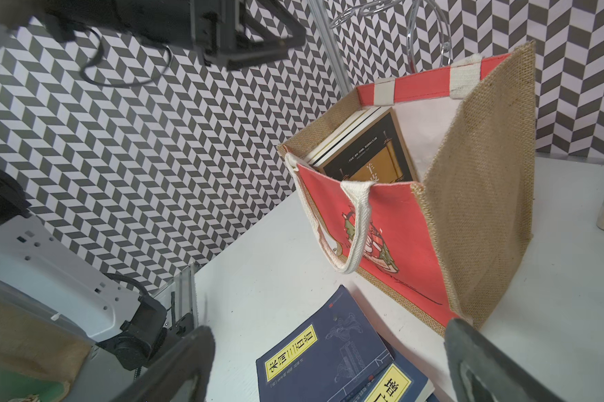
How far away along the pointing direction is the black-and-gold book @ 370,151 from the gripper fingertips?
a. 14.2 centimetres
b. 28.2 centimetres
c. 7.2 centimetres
b.
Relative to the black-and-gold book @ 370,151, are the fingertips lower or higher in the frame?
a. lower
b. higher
a.
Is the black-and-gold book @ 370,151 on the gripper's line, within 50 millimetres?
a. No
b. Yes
a.
